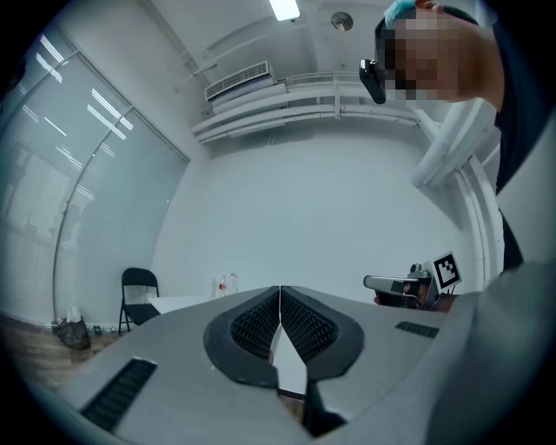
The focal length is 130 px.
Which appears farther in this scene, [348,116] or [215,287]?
[348,116]

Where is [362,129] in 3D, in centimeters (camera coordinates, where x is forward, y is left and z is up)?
(132.5, -109.1, 120.0)

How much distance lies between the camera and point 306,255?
101.4 centimetres

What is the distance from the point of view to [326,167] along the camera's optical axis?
4.158 ft

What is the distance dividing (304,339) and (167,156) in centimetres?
216.4

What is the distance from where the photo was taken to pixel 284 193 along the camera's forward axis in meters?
1.291

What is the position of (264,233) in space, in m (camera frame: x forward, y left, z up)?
(1.191, 0.131, -0.105)

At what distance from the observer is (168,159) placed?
1339 mm

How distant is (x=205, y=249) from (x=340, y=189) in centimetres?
152.5

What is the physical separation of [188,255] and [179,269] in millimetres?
229

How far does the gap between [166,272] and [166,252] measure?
0.269 metres

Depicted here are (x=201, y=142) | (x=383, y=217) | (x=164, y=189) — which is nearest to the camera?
(x=383, y=217)

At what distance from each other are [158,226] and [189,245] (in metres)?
0.492

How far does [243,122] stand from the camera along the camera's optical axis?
4.681 ft

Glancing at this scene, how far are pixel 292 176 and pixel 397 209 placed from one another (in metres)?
1.055

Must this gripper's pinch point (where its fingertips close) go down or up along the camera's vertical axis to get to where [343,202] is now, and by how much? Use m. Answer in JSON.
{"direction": "up", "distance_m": 0.221}

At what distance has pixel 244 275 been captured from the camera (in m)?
1.093

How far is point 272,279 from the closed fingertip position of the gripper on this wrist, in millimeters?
1001

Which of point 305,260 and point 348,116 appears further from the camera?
point 348,116

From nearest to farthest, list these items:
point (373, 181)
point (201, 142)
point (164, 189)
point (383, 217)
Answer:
point (383, 217), point (373, 181), point (164, 189), point (201, 142)

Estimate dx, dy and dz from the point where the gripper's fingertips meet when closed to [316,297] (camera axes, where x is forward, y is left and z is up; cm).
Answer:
(-2.1, -2.0, -0.4)

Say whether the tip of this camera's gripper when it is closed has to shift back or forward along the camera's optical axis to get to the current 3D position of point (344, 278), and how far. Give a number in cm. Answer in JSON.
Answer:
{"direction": "forward", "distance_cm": 75.7}

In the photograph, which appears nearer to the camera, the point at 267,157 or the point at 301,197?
the point at 301,197

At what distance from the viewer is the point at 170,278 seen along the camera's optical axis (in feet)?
4.374

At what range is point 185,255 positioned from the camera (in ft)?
4.555

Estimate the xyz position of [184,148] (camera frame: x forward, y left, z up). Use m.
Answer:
(1.528, 1.379, 1.083)

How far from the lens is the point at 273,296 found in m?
0.096
